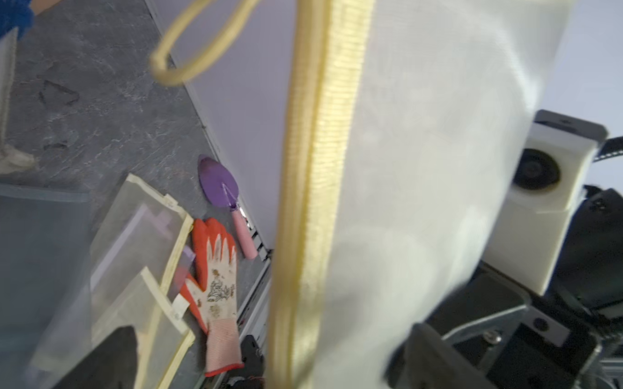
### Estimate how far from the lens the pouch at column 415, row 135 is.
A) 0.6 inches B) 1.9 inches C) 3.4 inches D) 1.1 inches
C

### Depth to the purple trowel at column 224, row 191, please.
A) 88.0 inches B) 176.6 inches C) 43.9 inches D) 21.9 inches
D

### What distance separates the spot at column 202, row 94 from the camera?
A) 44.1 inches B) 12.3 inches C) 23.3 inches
C

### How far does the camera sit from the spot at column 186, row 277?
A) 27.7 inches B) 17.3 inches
B

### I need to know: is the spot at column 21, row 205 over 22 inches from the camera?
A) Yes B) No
B

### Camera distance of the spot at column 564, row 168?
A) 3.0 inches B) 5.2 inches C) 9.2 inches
B

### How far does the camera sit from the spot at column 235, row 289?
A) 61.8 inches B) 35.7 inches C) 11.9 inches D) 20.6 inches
D

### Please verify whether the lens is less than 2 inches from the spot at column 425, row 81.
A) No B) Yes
A

